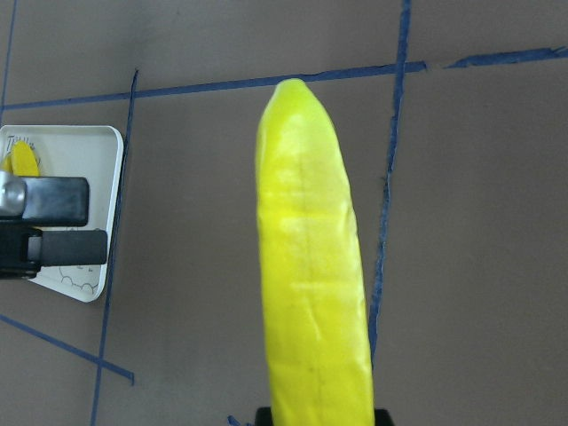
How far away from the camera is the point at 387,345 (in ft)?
1.271

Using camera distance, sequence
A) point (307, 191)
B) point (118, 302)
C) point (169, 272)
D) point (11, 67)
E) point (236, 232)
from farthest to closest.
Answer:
point (11, 67), point (118, 302), point (169, 272), point (236, 232), point (307, 191)

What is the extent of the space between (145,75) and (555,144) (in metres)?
0.521

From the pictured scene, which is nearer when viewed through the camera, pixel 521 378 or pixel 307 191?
pixel 307 191

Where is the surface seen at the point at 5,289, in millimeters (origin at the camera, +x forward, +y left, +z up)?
(754, 515, -144)

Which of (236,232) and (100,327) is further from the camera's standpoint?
(100,327)

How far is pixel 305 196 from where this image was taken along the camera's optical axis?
124 mm

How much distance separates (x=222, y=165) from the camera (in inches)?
20.07

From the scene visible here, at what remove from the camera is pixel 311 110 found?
0.430ft

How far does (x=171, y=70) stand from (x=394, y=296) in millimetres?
422

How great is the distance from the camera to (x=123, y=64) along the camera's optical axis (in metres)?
0.627

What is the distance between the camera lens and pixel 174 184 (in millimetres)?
551

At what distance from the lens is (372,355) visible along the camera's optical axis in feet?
1.293

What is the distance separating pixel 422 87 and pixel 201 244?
1.021 ft

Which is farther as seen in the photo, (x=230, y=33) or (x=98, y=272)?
(x=98, y=272)

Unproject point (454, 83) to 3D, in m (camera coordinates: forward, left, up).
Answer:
(0.374, -0.155, 0.117)

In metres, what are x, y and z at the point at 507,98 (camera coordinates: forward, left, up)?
(0.351, -0.190, 0.097)

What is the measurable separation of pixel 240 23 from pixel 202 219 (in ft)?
0.820

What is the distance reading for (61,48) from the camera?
0.721m

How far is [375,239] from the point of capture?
0.401 metres

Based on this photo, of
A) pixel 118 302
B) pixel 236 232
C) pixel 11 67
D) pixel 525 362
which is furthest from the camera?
pixel 11 67

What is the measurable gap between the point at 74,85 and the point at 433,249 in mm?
633

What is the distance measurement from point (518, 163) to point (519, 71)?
0.079 m
